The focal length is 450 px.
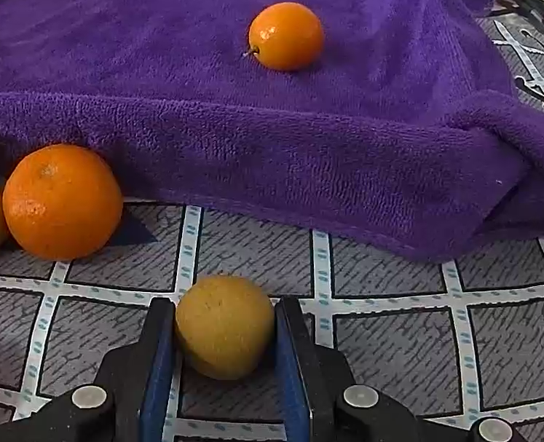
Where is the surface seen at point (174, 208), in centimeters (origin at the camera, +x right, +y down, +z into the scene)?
(-3.3, -0.4, 15.2)

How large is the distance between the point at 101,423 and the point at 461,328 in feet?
0.338

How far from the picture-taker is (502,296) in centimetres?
13.2

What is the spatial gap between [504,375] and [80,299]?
0.429 ft

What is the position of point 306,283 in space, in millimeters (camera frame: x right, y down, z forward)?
(10, 19, 135)

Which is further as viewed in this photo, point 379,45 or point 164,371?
point 379,45

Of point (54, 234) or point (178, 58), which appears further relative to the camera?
point (178, 58)

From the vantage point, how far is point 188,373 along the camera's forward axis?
4.58 inches

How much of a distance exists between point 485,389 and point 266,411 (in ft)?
0.208

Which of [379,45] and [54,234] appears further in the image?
[379,45]

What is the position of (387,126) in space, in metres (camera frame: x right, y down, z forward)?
(0.033, -0.027, 0.125)

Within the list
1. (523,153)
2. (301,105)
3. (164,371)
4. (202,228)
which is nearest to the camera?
(164,371)

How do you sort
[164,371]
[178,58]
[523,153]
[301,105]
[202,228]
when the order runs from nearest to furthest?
[164,371] → [523,153] → [202,228] → [301,105] → [178,58]

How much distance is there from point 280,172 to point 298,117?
0.059 ft

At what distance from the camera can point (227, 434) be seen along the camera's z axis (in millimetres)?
107

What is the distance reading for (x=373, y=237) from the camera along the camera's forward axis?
141 millimetres

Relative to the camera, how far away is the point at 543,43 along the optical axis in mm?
237

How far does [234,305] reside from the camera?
109 mm

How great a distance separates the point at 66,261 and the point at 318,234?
8.4 centimetres

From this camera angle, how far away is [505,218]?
135 mm

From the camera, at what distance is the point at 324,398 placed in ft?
0.268

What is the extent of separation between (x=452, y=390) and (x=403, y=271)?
0.134ft

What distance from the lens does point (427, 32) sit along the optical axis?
0.182 metres
